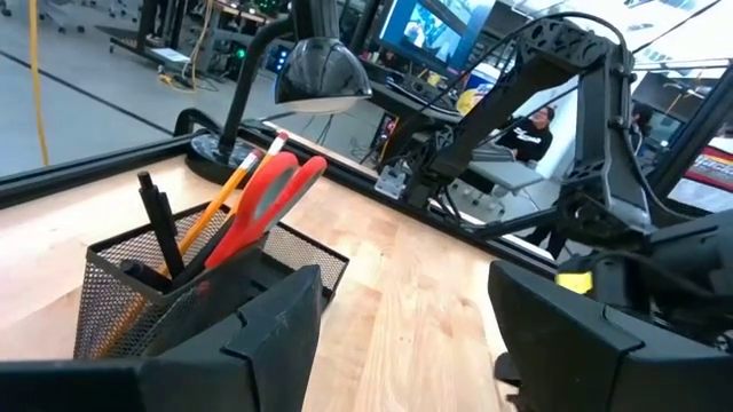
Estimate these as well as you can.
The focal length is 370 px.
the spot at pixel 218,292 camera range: 9.8 inches
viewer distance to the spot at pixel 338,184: 27.0 inches
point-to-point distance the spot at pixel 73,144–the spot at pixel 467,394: 93.3 inches
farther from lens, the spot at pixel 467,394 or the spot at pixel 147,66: the spot at pixel 147,66
